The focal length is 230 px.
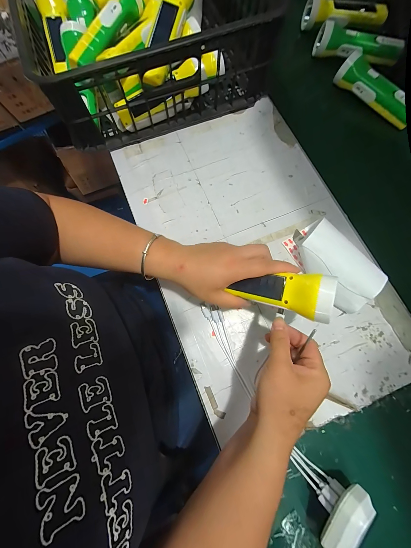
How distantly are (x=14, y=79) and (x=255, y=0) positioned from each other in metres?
0.604

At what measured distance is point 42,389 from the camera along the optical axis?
0.166 m

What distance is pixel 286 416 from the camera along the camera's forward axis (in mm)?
215

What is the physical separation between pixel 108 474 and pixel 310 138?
694 mm

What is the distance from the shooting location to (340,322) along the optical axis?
350 mm

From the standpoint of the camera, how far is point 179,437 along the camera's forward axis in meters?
0.327

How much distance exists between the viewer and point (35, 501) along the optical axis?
0.139 m

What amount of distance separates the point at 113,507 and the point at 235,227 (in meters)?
0.348

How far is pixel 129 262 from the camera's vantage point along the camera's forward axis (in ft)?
0.922

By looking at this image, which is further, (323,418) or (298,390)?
(323,418)

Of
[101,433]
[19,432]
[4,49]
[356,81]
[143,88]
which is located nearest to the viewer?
[19,432]

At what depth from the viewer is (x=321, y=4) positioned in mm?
435

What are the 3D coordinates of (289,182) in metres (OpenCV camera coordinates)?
(0.148, -0.166, 0.403)

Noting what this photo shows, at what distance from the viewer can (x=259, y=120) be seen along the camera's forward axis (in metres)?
0.429

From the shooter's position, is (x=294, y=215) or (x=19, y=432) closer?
(x=19, y=432)

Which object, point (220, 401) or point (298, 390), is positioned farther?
point (220, 401)

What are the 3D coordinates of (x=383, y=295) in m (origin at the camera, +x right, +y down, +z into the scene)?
(0.270, 0.031, 0.357)

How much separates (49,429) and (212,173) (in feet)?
1.310

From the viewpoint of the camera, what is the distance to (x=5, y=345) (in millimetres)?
151

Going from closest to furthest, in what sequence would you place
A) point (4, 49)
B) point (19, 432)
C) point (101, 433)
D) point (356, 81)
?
point (19, 432) < point (101, 433) < point (356, 81) < point (4, 49)

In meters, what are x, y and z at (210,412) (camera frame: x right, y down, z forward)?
(0.005, 0.190, 0.320)

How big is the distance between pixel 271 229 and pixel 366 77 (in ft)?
1.103

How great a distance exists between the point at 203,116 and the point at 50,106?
537 mm
